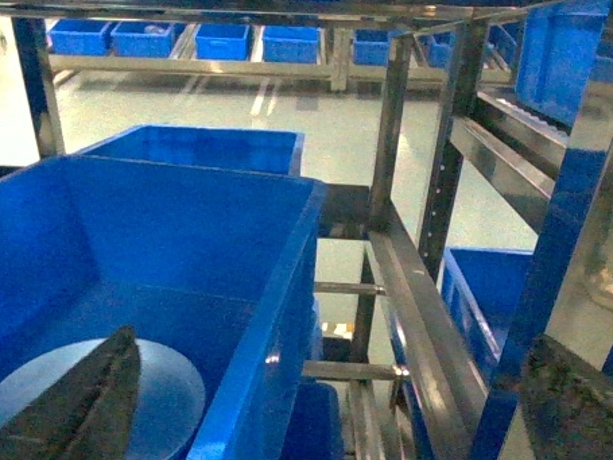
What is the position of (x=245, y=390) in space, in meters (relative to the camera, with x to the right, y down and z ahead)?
(-0.031, 0.081, 0.272)

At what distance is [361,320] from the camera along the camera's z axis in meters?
1.245

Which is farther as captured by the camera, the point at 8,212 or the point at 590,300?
the point at 8,212

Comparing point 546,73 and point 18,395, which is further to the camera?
point 546,73

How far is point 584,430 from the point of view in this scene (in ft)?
0.274

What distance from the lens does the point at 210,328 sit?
0.614 m

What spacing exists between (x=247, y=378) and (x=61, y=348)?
32.0 centimetres

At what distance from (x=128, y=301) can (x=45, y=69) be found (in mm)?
609

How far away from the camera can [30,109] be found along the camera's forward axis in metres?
1.043

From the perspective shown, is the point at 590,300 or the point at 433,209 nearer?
the point at 590,300

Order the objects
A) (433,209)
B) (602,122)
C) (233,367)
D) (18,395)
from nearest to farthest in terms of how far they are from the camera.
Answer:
(602,122) < (233,367) < (18,395) < (433,209)

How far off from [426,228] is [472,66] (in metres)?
0.301

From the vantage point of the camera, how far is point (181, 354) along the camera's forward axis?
53.0 cm

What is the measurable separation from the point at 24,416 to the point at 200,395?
43.8 cm

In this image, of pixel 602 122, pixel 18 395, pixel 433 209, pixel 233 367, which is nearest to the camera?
pixel 602 122

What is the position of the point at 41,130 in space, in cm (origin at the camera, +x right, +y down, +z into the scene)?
(-53.6, -20.1, 106.2)

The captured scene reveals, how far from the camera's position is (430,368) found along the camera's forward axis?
60.2 centimetres

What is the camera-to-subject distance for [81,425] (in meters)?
0.074

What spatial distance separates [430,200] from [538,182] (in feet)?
1.278

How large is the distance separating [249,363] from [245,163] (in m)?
0.858

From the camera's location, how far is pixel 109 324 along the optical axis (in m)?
0.609

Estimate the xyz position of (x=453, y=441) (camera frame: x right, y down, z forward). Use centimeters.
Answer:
(13.1, 19.0, 49.3)

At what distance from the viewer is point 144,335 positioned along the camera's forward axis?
0.594 metres
